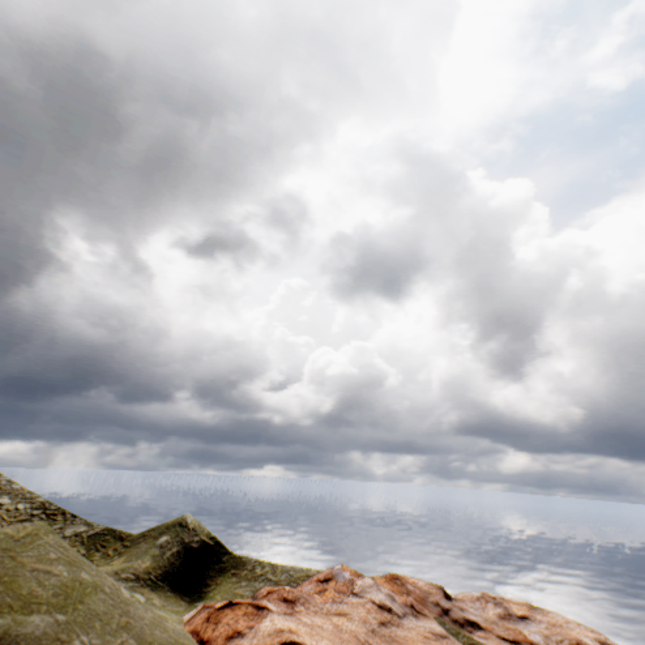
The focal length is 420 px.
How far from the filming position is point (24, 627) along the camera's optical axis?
13.3 meters

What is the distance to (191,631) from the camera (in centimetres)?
2070

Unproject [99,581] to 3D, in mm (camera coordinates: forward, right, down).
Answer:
(17670, -9569, 11171)

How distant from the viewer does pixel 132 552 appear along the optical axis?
34.1m

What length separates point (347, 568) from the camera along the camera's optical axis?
1171 inches

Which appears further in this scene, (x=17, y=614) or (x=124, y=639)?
(x=124, y=639)

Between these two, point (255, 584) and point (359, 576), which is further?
point (255, 584)

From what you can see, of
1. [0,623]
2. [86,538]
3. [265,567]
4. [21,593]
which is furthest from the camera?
[86,538]

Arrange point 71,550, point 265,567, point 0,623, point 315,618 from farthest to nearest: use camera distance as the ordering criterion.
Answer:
point 265,567 → point 315,618 → point 71,550 → point 0,623

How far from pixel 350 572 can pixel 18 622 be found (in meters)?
21.3

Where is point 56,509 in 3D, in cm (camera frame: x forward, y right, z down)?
(4016, -2603, 1848)

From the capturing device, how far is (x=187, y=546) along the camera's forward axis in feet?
113

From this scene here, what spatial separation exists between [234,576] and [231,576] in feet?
0.67

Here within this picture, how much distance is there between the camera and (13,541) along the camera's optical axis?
16639mm

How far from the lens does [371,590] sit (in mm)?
26786

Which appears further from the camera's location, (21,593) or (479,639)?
(479,639)

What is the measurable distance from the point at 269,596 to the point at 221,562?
41.5 feet

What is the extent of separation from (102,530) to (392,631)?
2848 cm

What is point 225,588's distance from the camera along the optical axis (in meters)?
31.6

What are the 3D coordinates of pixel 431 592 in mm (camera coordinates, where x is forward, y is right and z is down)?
(32688, 8348, 21020)

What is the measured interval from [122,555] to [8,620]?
79.4 feet

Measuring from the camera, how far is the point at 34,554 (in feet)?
54.1

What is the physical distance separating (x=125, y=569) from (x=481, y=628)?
88.1 feet
